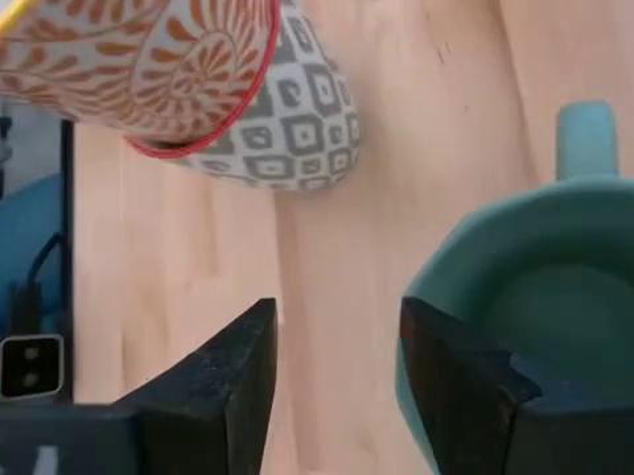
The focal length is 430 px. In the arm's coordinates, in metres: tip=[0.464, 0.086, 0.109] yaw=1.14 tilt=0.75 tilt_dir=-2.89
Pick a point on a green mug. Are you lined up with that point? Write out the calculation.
Green mug: at (580, 269)
Spot straight below the gripper: (443, 318)
Offset right in the image ≈ 0.057 m
Offset up in the image ≈ 0.017 m
Image right, in the arm's axes = (cos(yaw), sin(yaw)) = (cos(1.14), sin(1.14)) = (0.418, 0.909)
Image up, in the arm's axes = (-sin(yaw), cos(yaw)) = (-0.909, 0.418)
Move = offset right · image right + offset up · image up = 0.057 · (0.418, 0.909) + 0.017 · (-0.909, 0.418) = (0.008, 0.059) m
Goal = tip + move = (0.464, 0.086) + (0.008, 0.059) = (0.472, 0.145) m
Distance to move = √(0.008² + 0.059²) = 0.060 m
Lined up (within 0.02 m)? 0.060 ≥ 0.02, so no
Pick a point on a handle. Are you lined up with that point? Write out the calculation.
Handle: at (587, 133)
Spot straight below the gripper: (443, 318)
Offset right in the image ≈ 0.059 m
Offset up in the image ≈ 0.050 m
Image right, in the arm's axes = (cos(yaw), sin(yaw)) = (cos(1.14), sin(1.14)) = (0.418, 0.909)
Image up, in the arm's axes = (-sin(yaw), cos(yaw)) = (-0.909, 0.418)
Move = offset right · image right + offset up · image up = 0.059 · (0.418, 0.909) + 0.050 · (-0.909, 0.418) = (-0.021, 0.075) m
Goal = tip + move = (0.464, 0.086) + (-0.021, 0.075) = (0.443, 0.161) m
Distance to move = √((-0.021)² + 0.075²) = 0.078 m
Lined up (within 0.02 m)? 0.078 ≥ 0.02, so no
